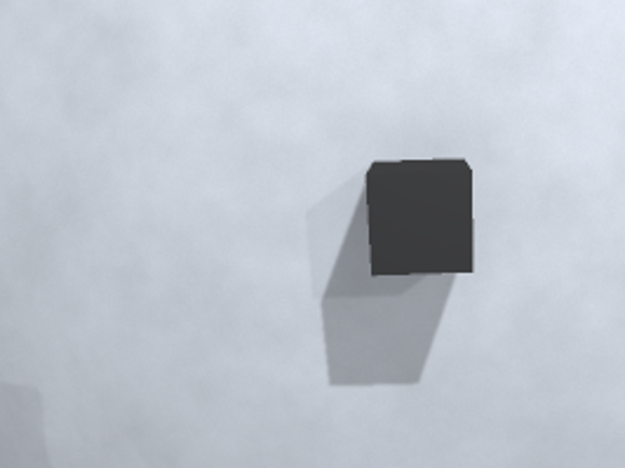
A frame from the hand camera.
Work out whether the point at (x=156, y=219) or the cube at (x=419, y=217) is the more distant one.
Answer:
It would be the point at (x=156, y=219).
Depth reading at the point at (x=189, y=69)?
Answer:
Close to 24.0 centimetres.
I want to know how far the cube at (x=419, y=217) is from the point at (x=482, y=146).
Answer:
Somewhere around 4.8 centimetres.
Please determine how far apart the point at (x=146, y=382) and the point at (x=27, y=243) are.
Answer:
approx 8.8 centimetres
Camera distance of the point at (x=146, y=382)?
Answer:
It's roughly 27.9 centimetres from the lens.
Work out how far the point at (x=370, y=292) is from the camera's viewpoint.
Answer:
Its depth is about 25.0 centimetres.
